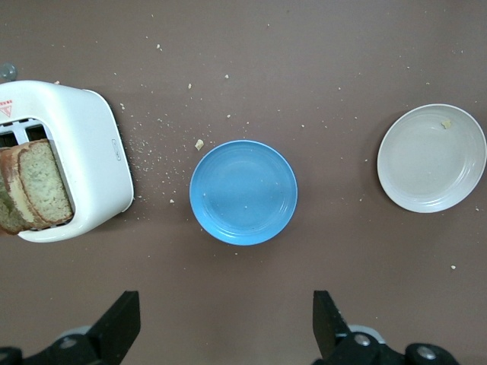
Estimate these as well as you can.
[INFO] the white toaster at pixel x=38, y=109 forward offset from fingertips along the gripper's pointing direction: 229 mm
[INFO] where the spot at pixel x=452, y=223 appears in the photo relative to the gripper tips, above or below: above
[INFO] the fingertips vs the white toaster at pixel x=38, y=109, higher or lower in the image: lower
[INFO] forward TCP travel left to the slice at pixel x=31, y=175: 213 mm
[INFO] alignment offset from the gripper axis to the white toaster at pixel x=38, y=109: 261 mm left; 142 mm up
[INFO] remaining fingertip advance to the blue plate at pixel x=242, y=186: 395 mm
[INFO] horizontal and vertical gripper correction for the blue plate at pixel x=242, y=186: 2 mm right; 26 mm up
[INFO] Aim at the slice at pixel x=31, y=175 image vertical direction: up
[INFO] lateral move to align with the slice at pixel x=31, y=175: 264 mm left
